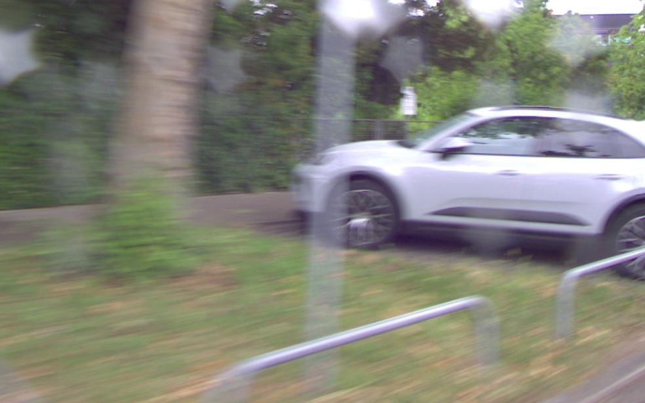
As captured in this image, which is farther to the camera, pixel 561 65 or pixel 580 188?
pixel 561 65

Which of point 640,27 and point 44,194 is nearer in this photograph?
point 44,194

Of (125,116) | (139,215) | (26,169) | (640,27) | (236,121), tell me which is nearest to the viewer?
(139,215)

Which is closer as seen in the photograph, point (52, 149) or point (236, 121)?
point (52, 149)

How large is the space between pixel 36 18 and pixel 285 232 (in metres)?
4.33

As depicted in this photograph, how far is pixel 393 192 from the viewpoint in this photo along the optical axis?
719 centimetres

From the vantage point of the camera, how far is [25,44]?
8.39 metres

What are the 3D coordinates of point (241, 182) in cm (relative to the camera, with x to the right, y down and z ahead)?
(-135, -31, 1080)

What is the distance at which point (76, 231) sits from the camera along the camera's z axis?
545 cm

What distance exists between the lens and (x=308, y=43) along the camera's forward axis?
13.3m

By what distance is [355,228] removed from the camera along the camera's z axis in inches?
286

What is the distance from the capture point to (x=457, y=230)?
7.10m

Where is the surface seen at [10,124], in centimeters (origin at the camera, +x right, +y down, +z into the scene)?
(-402, -94, 814)

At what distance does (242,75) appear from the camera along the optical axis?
40.8ft

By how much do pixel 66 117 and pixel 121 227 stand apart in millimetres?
3868

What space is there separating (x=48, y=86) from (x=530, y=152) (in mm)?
6088

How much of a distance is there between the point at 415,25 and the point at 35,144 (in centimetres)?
871

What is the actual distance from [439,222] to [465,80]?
11.0 metres

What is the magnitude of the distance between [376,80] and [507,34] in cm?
495

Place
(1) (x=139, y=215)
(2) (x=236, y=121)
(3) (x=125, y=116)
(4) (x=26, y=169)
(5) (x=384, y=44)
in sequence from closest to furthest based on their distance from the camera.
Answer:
(1) (x=139, y=215) < (3) (x=125, y=116) < (4) (x=26, y=169) < (2) (x=236, y=121) < (5) (x=384, y=44)

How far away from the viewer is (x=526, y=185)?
6.88 meters

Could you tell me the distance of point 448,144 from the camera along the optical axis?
6.90m

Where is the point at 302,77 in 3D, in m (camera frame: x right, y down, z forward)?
(-0.36, -2.18, 11.78)
